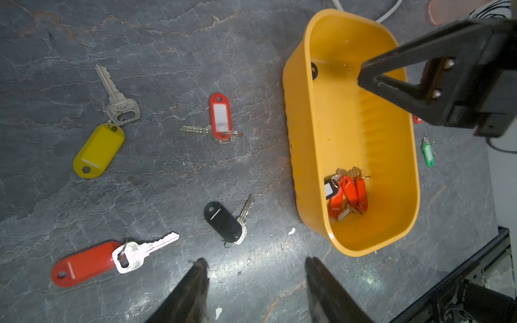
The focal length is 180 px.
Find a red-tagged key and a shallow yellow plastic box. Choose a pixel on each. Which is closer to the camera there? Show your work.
Red-tagged key: pixel (87, 264), depth ≈ 15.0 cm
Shallow yellow plastic box: pixel (349, 129), depth ≈ 27.8 cm
Compare the depths: 15.0 < 27.8
Closer: red-tagged key
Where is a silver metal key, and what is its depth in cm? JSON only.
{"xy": [137, 251], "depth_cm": 16.5}
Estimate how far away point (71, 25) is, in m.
0.156
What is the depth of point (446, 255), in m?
0.377
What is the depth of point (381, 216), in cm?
25.7
